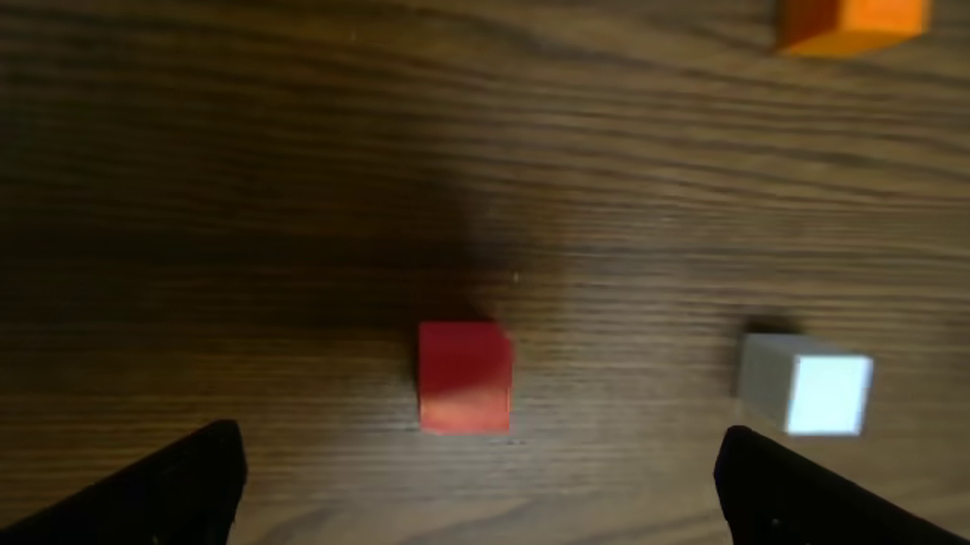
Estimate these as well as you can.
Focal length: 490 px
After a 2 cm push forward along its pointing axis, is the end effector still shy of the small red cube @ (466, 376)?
Yep.

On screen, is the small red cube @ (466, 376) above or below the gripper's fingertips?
Above.

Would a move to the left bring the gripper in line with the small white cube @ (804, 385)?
Nope.

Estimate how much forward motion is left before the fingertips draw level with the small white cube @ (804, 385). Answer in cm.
Roughly 5.9 cm.

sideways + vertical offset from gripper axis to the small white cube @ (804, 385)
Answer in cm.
Right 10.1 cm, then down 2.6 cm.

